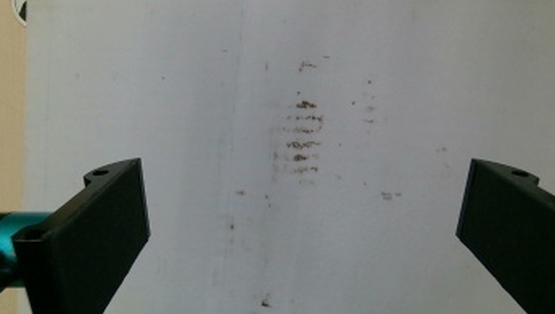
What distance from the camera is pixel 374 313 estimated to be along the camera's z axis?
0.302 meters

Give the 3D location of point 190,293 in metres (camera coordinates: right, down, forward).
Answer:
(-0.080, 0.126, 0.318)

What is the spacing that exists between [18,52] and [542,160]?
0.490 metres

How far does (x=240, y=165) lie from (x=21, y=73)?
24.4 centimetres

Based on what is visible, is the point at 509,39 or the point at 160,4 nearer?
the point at 509,39

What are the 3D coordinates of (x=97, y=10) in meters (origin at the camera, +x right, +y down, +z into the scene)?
(-0.165, -0.134, 0.318)

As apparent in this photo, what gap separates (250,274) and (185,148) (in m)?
0.127

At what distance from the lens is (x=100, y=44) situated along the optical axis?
0.319 metres

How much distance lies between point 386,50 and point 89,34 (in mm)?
267

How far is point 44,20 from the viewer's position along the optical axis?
323 mm

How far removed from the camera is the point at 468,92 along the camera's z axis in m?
0.288

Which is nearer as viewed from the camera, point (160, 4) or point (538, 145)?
point (538, 145)

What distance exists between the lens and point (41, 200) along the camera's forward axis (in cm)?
33.0

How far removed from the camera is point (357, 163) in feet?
0.980

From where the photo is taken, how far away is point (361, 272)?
302mm

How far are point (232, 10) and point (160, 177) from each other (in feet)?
0.531

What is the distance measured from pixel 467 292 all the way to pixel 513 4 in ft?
0.782

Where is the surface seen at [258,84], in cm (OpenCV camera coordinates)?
(-1.7, -6.3, 30.5)

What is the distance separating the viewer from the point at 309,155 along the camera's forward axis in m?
0.303

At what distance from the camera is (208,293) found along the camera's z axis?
31.6 centimetres
